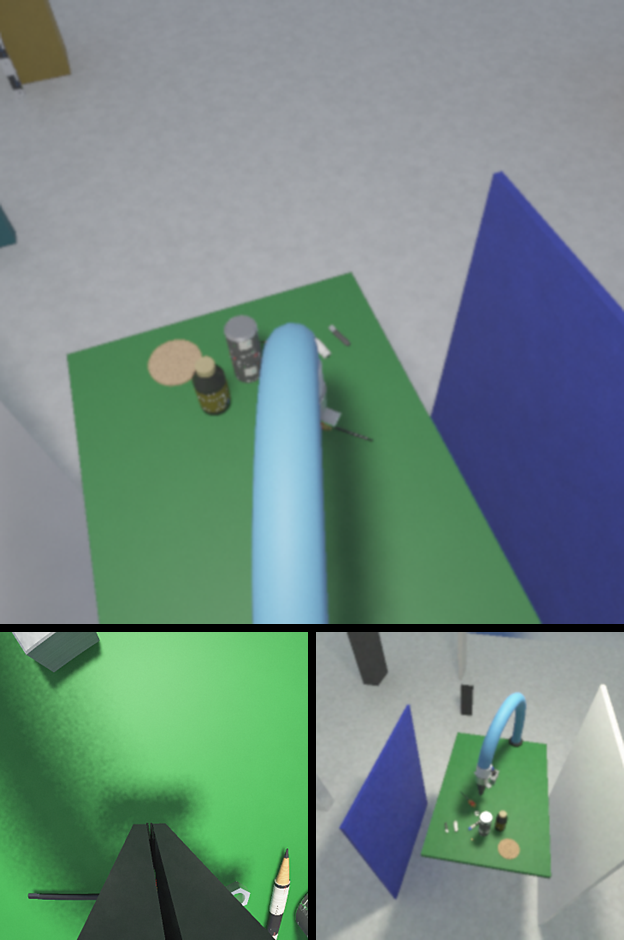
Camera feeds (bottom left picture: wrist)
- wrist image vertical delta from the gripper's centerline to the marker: Down: 72 millimetres.
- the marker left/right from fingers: Right: 106 millimetres.
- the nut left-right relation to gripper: Right.
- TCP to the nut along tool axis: 27 millimetres.
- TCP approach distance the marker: 24 millimetres.
